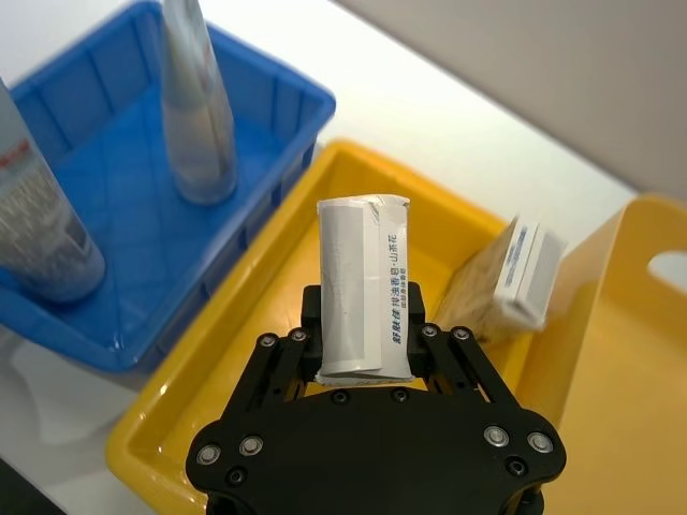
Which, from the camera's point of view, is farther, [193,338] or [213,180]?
[213,180]

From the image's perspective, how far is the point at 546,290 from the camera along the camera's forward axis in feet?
0.771

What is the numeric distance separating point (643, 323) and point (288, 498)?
0.356 m

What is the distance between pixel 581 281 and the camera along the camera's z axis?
0.253 m

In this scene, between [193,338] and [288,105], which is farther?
[288,105]

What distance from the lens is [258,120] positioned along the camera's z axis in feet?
1.171

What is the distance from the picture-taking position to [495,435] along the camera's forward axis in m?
0.110

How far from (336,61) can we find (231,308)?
0.293 metres

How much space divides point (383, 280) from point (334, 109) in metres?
0.190

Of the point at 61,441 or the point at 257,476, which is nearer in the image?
the point at 257,476

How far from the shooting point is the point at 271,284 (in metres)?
0.311

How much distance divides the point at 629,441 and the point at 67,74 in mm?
485

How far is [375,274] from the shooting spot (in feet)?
0.508

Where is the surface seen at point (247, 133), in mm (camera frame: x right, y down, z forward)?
(-84, -106, 362)

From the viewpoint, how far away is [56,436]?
0.828 ft

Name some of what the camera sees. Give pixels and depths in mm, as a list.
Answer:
- pale pack (363, 273): 155 mm

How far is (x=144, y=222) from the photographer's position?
313 millimetres

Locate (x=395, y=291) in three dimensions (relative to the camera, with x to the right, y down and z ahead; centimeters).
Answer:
(1.8, 1.3, 15.5)
